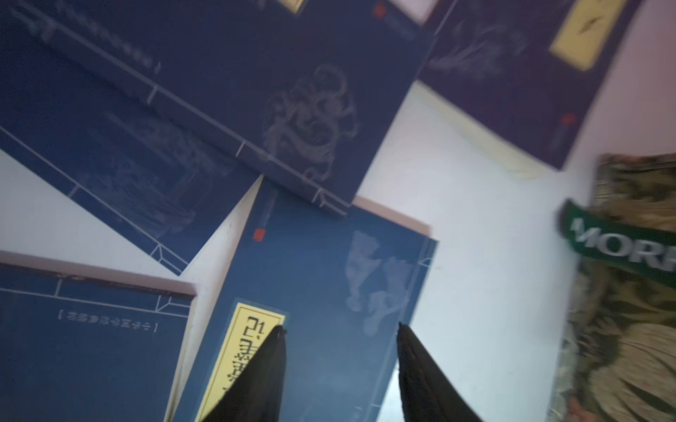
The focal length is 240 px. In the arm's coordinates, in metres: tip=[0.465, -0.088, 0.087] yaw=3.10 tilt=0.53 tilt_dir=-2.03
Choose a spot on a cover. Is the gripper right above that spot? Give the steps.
Cover: at (325, 274)
Spot straight below the gripper: (317, 289)
Error right in the picture ≈ 0.006 m
Error up in the picture ≈ 0.008 m
Picture right, in the arm's axes = (cos(yaw), sin(yaw)) = (cos(3.10), sin(3.10)) = (-0.999, 0.042)
Picture up, in the arm's axes = (-sin(yaw), cos(yaw)) = (-0.042, -0.999)
Move = error right · picture right + error up · picture up = 0.006 · (-0.999, 0.042) + 0.008 · (-0.042, -0.999) = (-0.006, -0.008) m
New position = tip + move = (0.465, -0.088) + (-0.006, -0.008) = (0.459, -0.096) m
Length of the move = √((-0.006)² + (-0.008)²) = 0.010 m
Lined up (within 0.02 m)? 0.010 < 0.02, so yes
